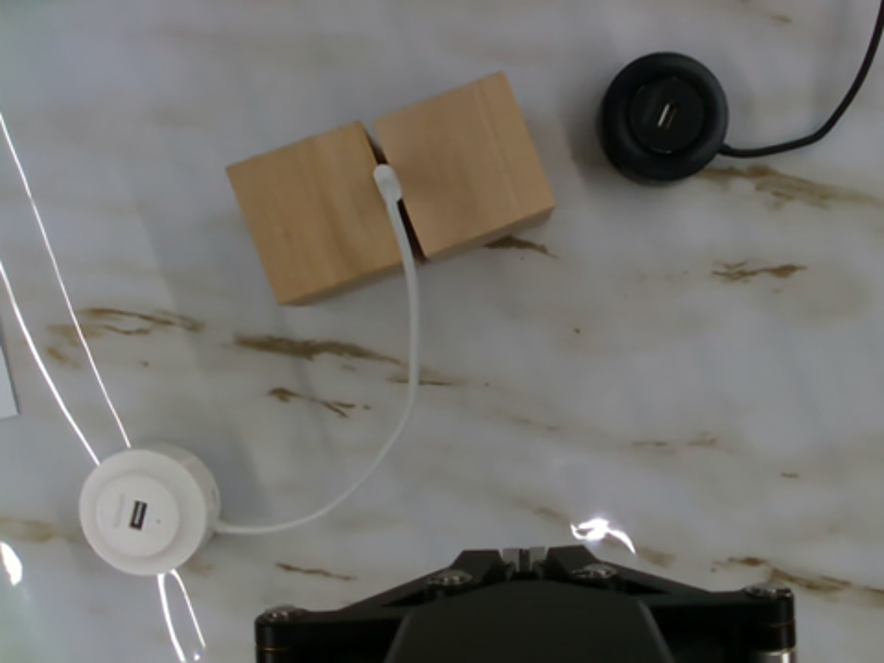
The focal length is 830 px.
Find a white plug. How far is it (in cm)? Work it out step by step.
Location: (148, 494)
Endpoints: (100, 555), (197, 459)
Size in the image = √((197 − 100)² + (555 − 459)²) = 136 px
True size ≈ 6.1 cm
Depth = focal length × true size ÷ size in the image = 830 × 6.1 ÷ 136 = 37.2 cm
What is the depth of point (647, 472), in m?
0.416
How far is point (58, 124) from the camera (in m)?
0.397
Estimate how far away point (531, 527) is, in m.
0.415
